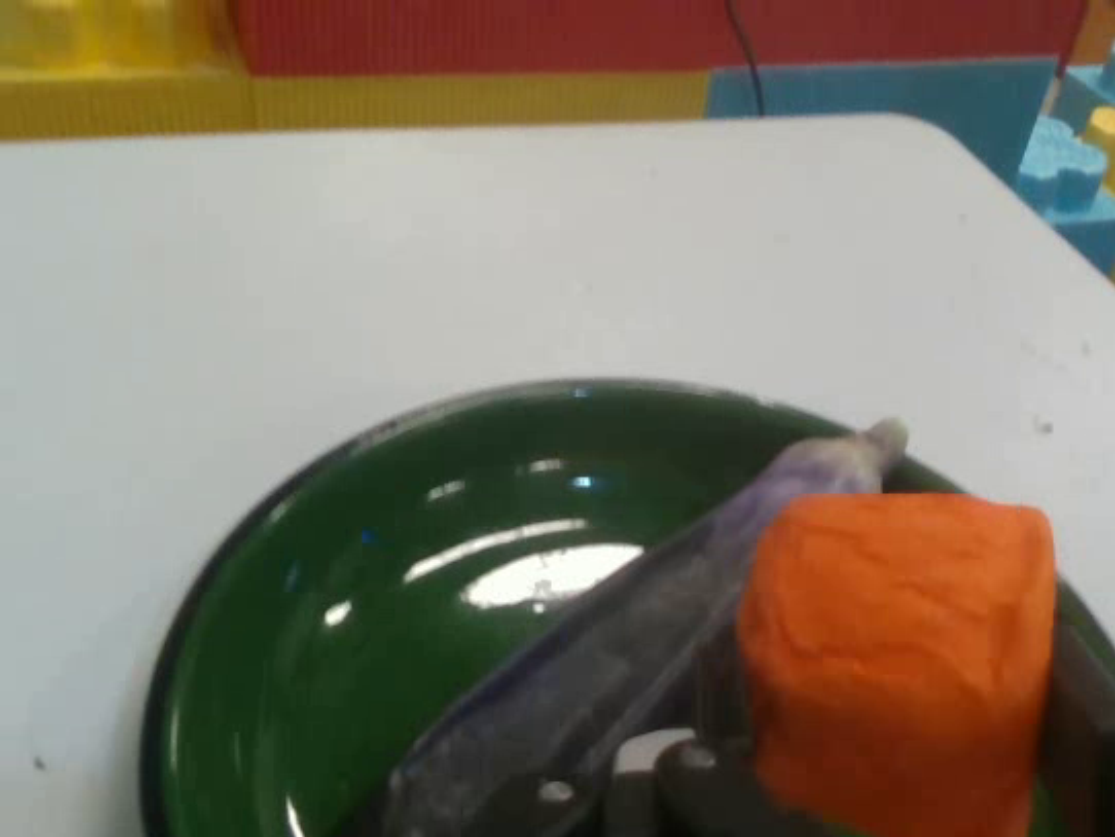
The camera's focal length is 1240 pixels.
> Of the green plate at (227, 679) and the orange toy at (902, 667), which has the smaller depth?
The orange toy is the nearer one.
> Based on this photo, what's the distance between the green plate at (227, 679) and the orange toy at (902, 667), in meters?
My estimate is 0.17 meters.
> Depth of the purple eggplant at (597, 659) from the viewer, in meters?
Close to 0.27 meters.
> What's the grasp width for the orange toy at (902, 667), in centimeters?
Best guess: 4 centimeters.
